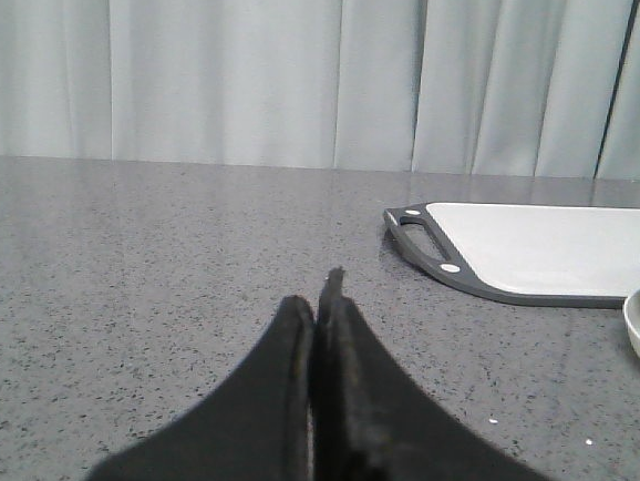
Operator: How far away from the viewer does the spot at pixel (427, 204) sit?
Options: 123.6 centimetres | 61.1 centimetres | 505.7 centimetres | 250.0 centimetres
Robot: 61.1 centimetres
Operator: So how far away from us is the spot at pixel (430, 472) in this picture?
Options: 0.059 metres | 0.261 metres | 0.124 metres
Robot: 0.059 metres
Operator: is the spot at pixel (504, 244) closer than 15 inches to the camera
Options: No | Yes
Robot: No
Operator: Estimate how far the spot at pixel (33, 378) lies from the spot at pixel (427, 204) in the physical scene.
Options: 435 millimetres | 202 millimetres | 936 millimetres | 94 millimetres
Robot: 435 millimetres
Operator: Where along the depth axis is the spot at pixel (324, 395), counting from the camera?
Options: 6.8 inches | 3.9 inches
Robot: 3.9 inches
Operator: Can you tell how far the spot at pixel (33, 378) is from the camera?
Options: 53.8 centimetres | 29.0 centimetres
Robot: 29.0 centimetres
